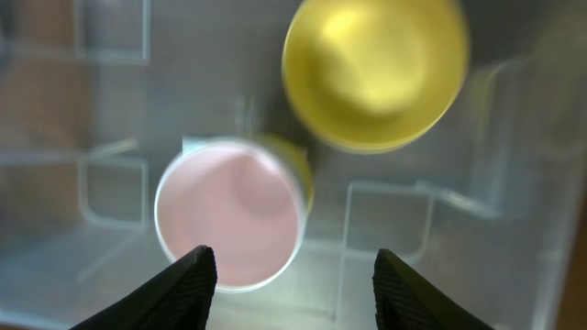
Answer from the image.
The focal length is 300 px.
Measured sideways from the fingers, the position of the yellow bowl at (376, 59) is 67 mm to the right.
The up/down offset of the yellow bowl from the tool axis, in the tool frame, is 49 mm up.
The yellow bowl is at a depth of 235 mm.
